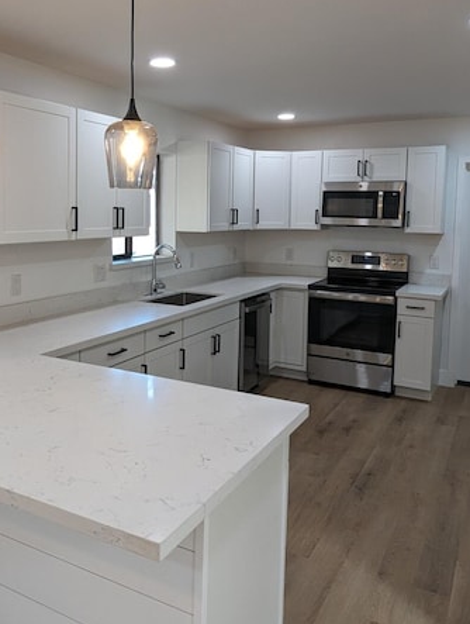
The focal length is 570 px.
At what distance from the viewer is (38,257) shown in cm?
340

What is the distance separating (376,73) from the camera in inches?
139

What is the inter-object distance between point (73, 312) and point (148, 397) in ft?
5.93

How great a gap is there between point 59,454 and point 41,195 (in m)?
1.87

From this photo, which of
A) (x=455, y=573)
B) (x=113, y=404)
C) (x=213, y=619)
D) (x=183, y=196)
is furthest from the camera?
(x=183, y=196)

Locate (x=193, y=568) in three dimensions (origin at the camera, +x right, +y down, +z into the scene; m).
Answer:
(-0.11, 0.64, 1.53)

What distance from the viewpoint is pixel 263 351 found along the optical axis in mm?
5291

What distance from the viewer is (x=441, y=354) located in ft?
18.3

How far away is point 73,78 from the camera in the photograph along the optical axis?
3532mm

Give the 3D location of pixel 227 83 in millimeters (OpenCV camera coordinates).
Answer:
(-57, -1547, 3742)

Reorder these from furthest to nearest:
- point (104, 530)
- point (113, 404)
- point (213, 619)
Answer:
point (113, 404), point (213, 619), point (104, 530)

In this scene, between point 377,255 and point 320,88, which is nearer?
point 320,88

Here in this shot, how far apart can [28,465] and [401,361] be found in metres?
4.13

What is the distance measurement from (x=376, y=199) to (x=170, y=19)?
3203 millimetres

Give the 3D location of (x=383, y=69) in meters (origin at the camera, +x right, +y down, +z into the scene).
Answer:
(0.89, -1.48, 3.44)

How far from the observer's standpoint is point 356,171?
5352 mm

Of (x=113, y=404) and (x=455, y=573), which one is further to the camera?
(x=455, y=573)

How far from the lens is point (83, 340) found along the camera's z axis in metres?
2.97

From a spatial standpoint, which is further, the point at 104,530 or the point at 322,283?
the point at 322,283

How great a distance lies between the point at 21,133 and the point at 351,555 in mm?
2649

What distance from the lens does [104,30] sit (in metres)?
2.60

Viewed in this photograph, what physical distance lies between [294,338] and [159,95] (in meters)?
2.58

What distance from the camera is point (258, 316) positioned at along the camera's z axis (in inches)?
201
